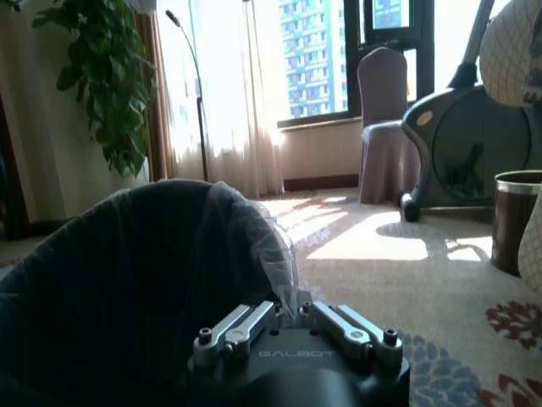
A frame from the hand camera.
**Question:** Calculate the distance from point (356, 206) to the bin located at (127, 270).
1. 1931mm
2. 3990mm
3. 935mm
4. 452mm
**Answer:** 1. 1931mm

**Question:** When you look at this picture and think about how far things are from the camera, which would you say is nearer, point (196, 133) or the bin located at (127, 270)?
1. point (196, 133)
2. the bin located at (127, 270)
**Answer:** 2. the bin located at (127, 270)

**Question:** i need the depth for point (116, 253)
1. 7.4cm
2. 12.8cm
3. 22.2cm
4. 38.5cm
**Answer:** 3. 22.2cm

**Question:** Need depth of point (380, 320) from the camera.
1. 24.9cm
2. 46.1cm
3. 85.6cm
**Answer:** 3. 85.6cm

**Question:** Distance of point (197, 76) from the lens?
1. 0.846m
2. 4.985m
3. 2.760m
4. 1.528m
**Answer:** 3. 2.760m

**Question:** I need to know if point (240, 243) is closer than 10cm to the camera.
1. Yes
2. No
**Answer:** 2. No

